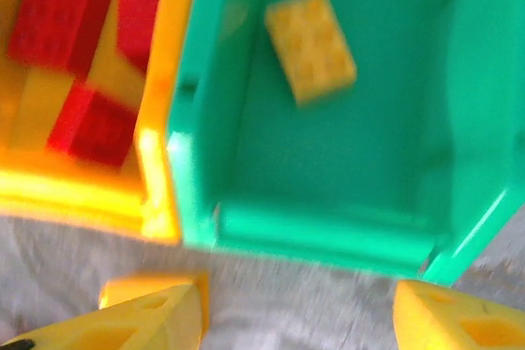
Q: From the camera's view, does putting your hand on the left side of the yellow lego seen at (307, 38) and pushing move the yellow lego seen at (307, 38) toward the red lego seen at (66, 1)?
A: no
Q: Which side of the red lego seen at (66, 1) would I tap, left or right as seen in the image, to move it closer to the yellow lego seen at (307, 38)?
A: left
